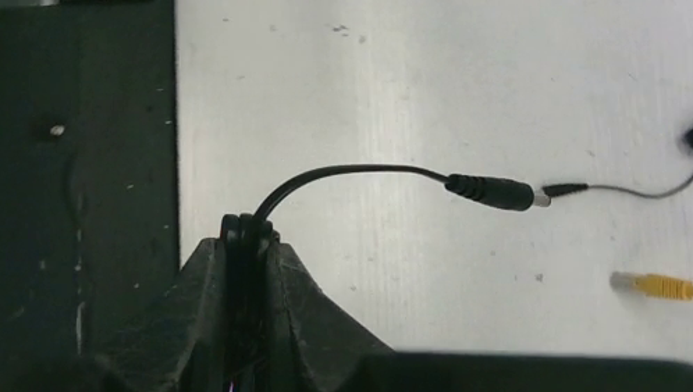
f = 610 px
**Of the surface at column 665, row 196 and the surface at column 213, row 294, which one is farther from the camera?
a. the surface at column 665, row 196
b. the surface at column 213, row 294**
a. the surface at column 665, row 196

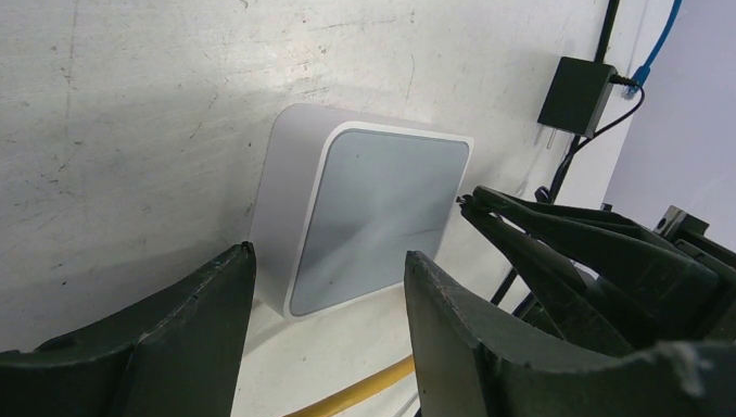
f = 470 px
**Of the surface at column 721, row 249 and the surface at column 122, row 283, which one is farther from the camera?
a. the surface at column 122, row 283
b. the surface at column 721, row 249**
b. the surface at column 721, row 249

